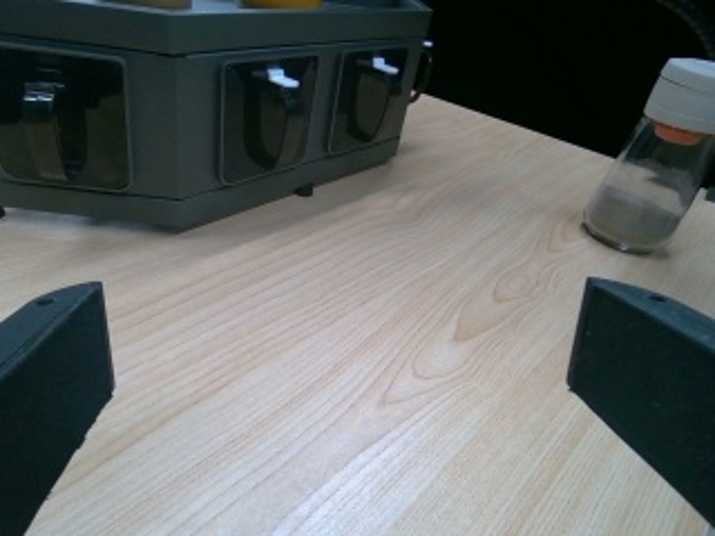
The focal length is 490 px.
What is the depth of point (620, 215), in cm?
42.8
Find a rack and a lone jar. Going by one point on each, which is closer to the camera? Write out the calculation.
Rack: at (184, 101), depth ≈ 32.1 cm
Lone jar: at (669, 157), depth ≈ 39.5 cm
Comparison: 32.1 < 39.5
Closer: rack
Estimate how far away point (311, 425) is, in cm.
24.8
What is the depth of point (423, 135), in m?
0.658
